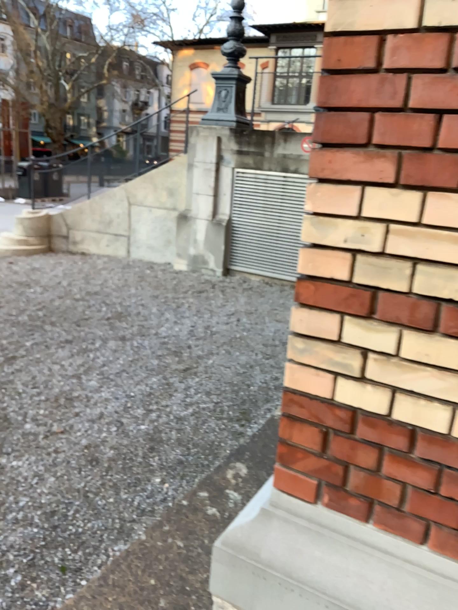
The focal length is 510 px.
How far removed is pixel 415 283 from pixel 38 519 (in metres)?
2.17

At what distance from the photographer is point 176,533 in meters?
2.36

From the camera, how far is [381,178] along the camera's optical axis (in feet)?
3.38

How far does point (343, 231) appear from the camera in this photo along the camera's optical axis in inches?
43.0

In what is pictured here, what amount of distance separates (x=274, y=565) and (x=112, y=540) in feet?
4.31

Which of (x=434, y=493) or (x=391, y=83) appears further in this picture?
(x=434, y=493)

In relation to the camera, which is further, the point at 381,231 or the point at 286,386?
the point at 286,386

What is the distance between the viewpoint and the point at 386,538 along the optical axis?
1191 millimetres

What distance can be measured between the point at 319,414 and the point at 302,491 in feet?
0.71

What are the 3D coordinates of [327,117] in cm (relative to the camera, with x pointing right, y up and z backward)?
(21, 38, -107)

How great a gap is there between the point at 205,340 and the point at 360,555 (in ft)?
12.5

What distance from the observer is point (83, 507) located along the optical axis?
2520 millimetres

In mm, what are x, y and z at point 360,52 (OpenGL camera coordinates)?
(259, 482, -1000)

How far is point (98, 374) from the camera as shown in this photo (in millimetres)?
4059

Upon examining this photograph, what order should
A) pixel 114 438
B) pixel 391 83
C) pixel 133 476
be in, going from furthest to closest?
pixel 114 438, pixel 133 476, pixel 391 83

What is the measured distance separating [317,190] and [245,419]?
8.70ft

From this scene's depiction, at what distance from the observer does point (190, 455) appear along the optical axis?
3.04 metres

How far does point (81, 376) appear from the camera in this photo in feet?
13.1

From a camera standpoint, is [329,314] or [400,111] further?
[329,314]

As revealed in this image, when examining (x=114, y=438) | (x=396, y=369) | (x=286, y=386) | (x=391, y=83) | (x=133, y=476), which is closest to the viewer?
(x=391, y=83)

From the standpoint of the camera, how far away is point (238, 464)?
9.65 feet

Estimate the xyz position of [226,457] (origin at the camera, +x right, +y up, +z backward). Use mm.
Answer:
(-9, -946, -3027)

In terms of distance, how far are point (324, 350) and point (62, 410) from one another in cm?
274
